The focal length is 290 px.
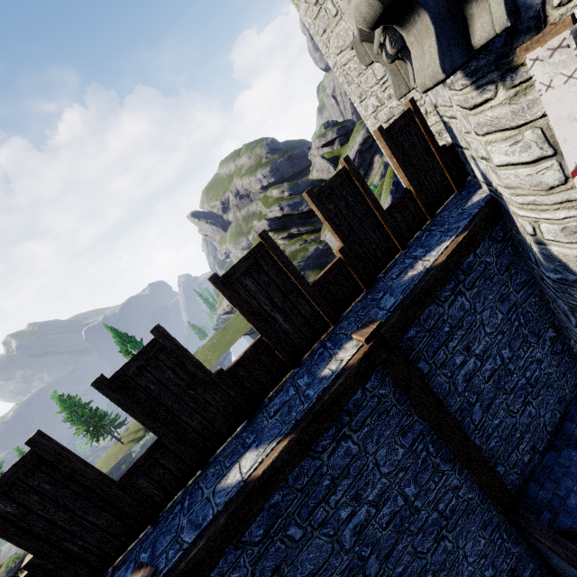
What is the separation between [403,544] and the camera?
183 inches

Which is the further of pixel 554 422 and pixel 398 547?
pixel 554 422

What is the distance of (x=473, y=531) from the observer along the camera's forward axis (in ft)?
17.3

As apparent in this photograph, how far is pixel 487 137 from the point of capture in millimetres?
3629

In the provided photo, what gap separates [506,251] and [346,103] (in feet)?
284

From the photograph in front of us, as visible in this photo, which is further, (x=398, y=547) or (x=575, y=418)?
(x=575, y=418)

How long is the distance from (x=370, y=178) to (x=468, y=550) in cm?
4965

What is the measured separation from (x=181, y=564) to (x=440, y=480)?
162 inches

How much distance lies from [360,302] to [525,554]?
638cm

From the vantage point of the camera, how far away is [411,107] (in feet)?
17.8

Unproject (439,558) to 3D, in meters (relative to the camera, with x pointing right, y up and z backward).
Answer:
(2.61, -4.67, -4.98)

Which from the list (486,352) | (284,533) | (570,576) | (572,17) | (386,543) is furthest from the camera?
(570,576)

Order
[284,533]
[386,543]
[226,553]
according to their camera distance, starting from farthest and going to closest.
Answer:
[386,543] → [284,533] → [226,553]

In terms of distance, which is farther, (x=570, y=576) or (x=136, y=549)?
(x=570, y=576)

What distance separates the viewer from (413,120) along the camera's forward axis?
217 inches

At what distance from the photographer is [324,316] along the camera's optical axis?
16.5ft

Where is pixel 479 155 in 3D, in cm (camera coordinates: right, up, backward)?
(287, 200, -434)

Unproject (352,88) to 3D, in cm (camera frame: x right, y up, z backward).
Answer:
(197, 619, -895)

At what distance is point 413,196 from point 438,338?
2768 mm

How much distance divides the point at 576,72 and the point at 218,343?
57.7m

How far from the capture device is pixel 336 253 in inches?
200

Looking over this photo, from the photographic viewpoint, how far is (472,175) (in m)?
5.59

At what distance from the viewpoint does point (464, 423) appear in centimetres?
504
